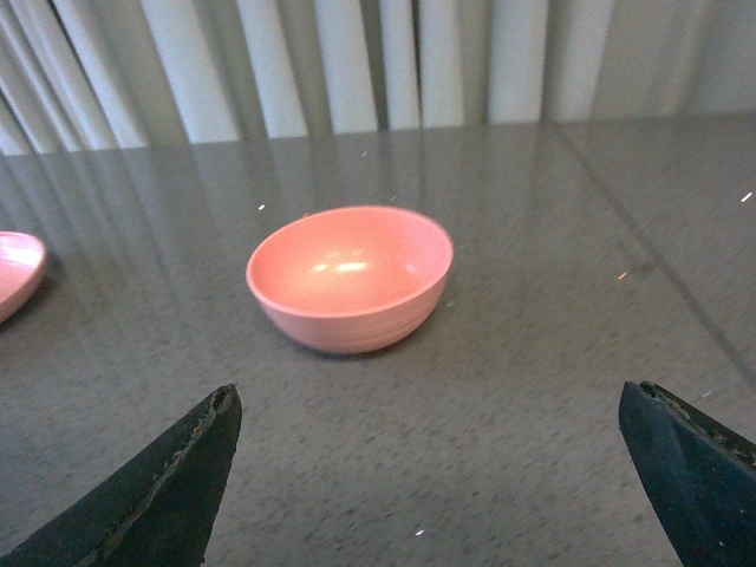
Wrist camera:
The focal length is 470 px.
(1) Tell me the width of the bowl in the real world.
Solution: 0.125 metres
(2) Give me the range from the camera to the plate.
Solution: 0.437 metres
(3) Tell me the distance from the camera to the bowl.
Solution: 0.380 metres
